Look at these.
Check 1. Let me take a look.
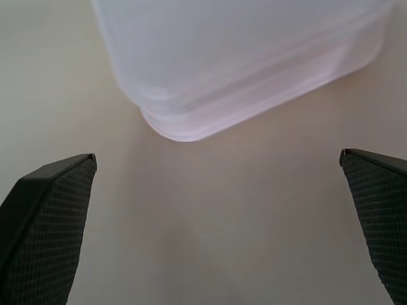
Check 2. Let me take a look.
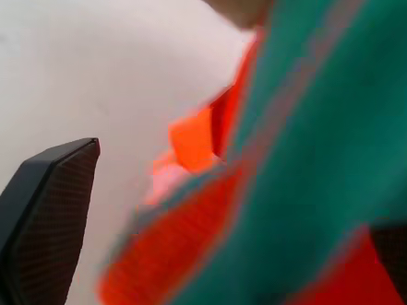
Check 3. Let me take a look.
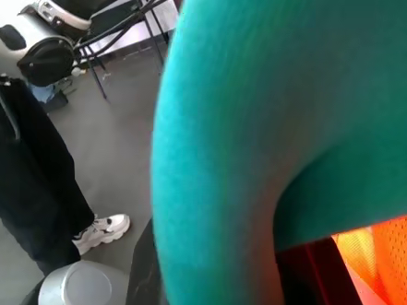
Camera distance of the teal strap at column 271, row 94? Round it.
5 cm.
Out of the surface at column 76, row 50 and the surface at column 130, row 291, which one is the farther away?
The surface at column 76, row 50.
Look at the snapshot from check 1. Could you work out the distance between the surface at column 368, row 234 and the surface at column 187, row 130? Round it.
6 cm.
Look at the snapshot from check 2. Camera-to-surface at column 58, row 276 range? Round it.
8 cm.
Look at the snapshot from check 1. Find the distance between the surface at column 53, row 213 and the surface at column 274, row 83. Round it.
7 cm.
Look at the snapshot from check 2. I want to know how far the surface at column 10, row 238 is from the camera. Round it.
6 cm.
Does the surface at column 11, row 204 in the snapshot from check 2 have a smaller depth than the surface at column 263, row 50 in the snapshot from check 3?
No.
